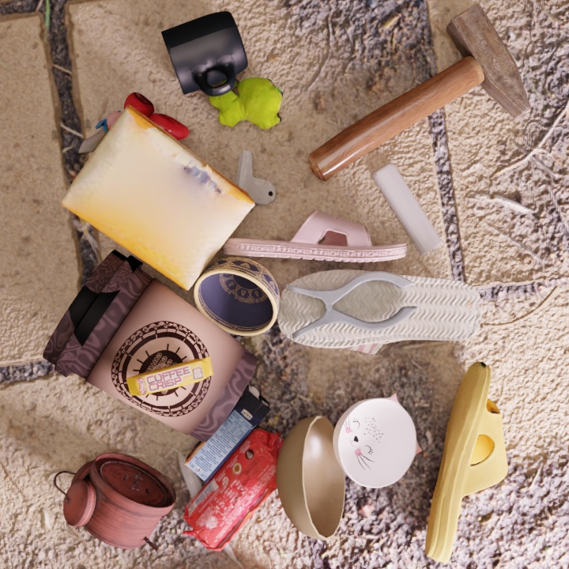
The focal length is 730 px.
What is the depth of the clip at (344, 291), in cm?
92.4
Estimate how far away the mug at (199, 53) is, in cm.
94.6
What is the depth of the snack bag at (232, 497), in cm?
95.0
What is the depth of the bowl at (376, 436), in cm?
95.1
